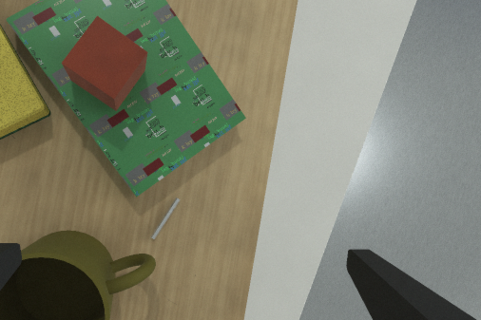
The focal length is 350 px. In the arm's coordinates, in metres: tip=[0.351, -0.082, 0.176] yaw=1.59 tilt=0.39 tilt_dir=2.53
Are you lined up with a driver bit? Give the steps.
Driver bit: at (164, 218)
Spot straight below the gripper: (146, 207)
Offset right in the picture ≈ 0.018 m
Offset up in the picture ≈ -0.011 m
Picture right, in the arm's axes = (cos(yaw), sin(yaw)) = (cos(1.59), sin(1.59)) = (-0.019, 1.000)
Picture up, in the arm's axes = (-sin(yaw), cos(yaw)) = (-1.000, -0.019)
Move = offset right * picture right + offset up * picture up = 0.018 * (-0.019, 1.000) + (-0.011) * (-1.000, -0.019) = (0.011, 0.018) m
New position = tip + move = (0.351, -0.082) + (0.011, 0.018) = (0.362, -0.064) m
Distance to move = sqrt(0.011^2 + 0.018^2) = 0.021 m
Lined up (within 0.02 m)? 0.021 >= 0.02, so no
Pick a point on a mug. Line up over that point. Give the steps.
Mug: at (59, 292)
Spot straight below the gripper: (146, 207)
Offset right in the picture ≈ -0.076 m
Offset up in the picture ≈ -0.076 m
Picture right, in the arm's axes = (cos(yaw), sin(yaw)) = (cos(1.59), sin(1.59)) = (-0.019, 1.000)
Picture up, in the arm's axes = (-sin(yaw), cos(yaw)) = (-1.000, -0.019)
Move = offset right * picture right + offset up * picture up = -0.076 * (-0.019, 1.000) + (-0.076) * (-1.000, -0.019) = (0.077, -0.075) m
New position = tip + move = (0.351, -0.082) + (0.077, -0.075) = (0.428, -0.157) m
Distance to move = sqrt(0.077^2 + (-0.075)^2) = 0.107 m
Already lined up (within 0.02 m)? 0.107 >= 0.02, so no
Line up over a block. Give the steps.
Block: at (105, 63)
Spot straight below the gripper: (146, 207)
Offset right in the picture ≈ -0.035 m
Offset up in the picture ≈ 0.114 m
Picture right, in the arm's axes = (cos(yaw), sin(yaw)) = (cos(1.59), sin(1.59)) = (-0.019, 1.000)
Picture up, in the arm's axes = (-sin(yaw), cos(yaw)) = (-1.000, -0.019)
Move = offset right * picture right + offset up * picture up = -0.035 * (-0.019, 1.000) + 0.114 * (-1.000, -0.019) = (-0.113, -0.037) m
New position = tip + move = (0.351, -0.082) + (-0.113, -0.037) = (0.238, -0.119) m
Distance to move = sqrt((-0.113)^2 + (-0.037)^2) = 0.119 m
Already lined up (within 0.02 m)? 0.119 >= 0.02, so no
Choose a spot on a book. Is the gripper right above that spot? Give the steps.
Book: at (159, 99)
Spot straight below the gripper: (146, 207)
Offset right in the picture ≈ 0.009 m
Offset up in the picture ≈ 0.100 m
Picture right, in the arm's axes = (cos(yaw), sin(yaw)) = (cos(1.59), sin(1.59)) = (-0.019, 1.000)
Picture up, in the arm's axes = (-sin(yaw), cos(yaw)) = (-1.000, -0.019)
Move = offset right * picture right + offset up * picture up = 0.009 * (-0.019, 1.000) + 0.100 * (-1.000, -0.019) = (-0.100, 0.007) m
New position = tip + move = (0.351, -0.082) + (-0.100, 0.007) = (0.251, -0.075) m
Distance to move = sqrt((-0.100)^2 + 0.007^2) = 0.100 m
Lined up (within 0.02 m)? 0.100 >= 0.02, so no
